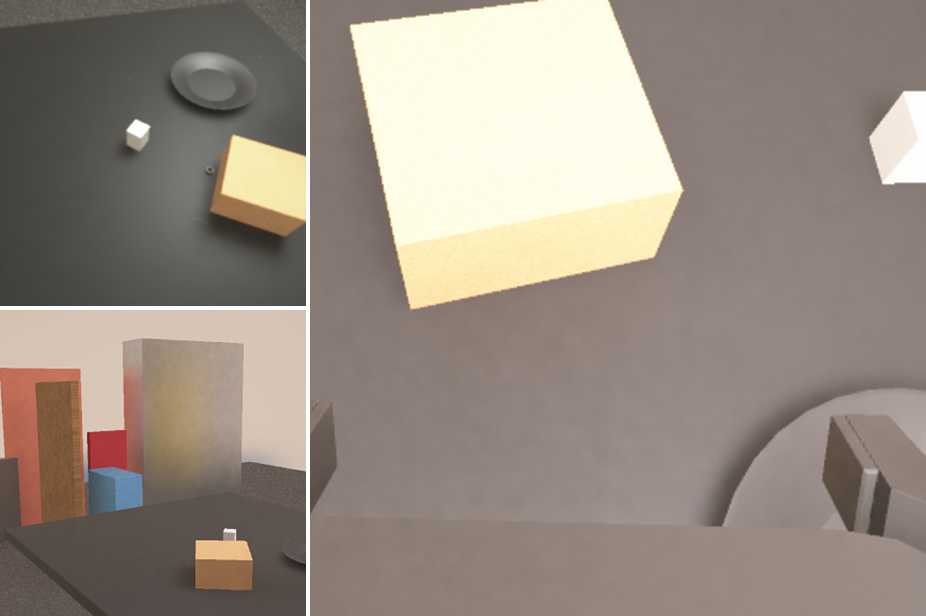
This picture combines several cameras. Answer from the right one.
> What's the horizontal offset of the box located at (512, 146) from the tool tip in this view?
3 centimeters left.
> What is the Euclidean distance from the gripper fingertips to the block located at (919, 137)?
33 centimeters.
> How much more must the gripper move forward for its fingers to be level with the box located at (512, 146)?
21 centimeters.
